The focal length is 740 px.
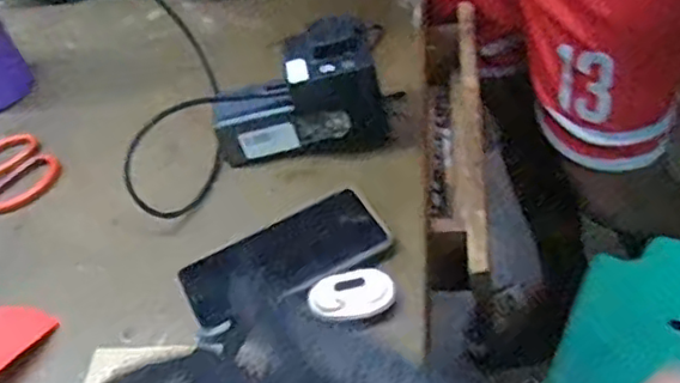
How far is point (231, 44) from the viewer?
90.7cm

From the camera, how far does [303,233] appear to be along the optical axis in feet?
2.03

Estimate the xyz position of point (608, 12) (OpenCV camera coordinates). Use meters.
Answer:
(0.254, -0.169, 0.703)

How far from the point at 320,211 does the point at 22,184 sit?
0.30m

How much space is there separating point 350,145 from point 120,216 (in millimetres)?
220

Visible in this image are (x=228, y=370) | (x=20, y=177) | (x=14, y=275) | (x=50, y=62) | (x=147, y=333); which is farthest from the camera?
(x=50, y=62)

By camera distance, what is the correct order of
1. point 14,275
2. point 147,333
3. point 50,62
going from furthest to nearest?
point 50,62 > point 14,275 > point 147,333

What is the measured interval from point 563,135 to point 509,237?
55.4 centimetres

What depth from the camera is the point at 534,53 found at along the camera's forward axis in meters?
0.78

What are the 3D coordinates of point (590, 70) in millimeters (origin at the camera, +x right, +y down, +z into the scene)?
(249, -120, 737)

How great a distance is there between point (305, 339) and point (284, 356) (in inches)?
0.81

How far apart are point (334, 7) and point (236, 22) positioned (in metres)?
0.12

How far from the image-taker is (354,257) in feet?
1.93

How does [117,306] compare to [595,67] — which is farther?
[595,67]

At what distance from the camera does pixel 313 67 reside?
62.6 cm

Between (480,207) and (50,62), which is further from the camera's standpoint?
(50,62)

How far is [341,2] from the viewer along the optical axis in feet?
2.88

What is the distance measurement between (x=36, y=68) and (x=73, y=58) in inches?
1.82

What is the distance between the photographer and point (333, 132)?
26.70 inches

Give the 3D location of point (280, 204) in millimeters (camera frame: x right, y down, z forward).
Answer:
(-53, 11, 661)

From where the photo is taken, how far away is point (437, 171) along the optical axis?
0.78m

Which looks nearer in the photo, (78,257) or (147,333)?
(147,333)

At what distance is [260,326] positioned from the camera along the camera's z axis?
1.835ft
